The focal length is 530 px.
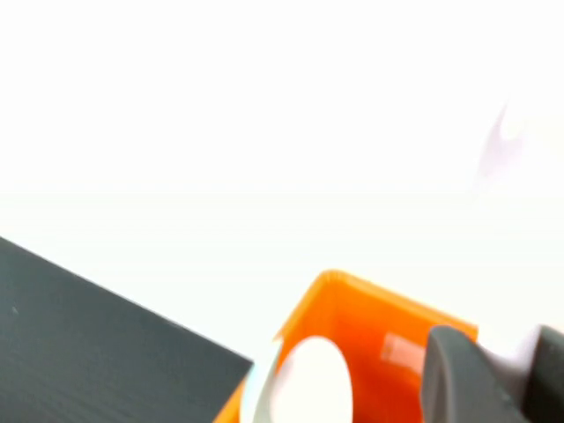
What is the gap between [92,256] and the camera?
1.347 ft

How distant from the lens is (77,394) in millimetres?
333

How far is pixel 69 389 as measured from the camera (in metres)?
0.335

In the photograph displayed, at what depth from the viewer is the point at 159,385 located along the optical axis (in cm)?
33.7

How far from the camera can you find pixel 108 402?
1.080 feet

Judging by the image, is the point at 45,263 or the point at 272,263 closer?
the point at 272,263

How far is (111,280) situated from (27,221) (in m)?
0.101

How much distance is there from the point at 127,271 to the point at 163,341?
68 millimetres

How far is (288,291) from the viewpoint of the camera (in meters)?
0.347

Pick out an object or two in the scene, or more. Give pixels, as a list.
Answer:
- fork [509,359]
- holder [369,308]

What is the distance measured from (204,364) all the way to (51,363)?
0.099 metres

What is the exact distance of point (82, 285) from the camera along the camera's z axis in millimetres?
393

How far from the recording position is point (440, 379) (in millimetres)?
100

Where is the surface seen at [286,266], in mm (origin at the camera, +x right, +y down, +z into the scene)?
(4, 27, 332)

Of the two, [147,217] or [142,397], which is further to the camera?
[147,217]

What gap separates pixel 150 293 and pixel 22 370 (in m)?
0.093

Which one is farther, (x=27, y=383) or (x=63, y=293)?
(x=63, y=293)

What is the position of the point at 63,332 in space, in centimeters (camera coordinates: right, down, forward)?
(-14.7, 7.4, 36.4)
